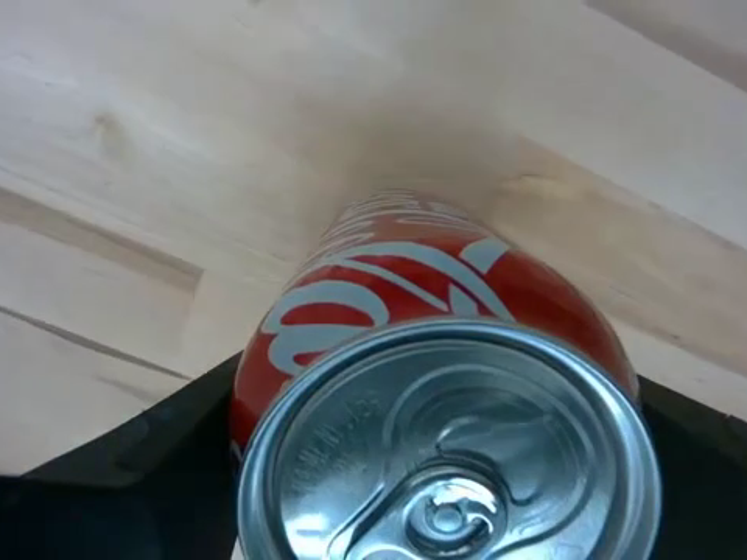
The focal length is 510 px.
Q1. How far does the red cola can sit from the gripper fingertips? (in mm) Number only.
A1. 41

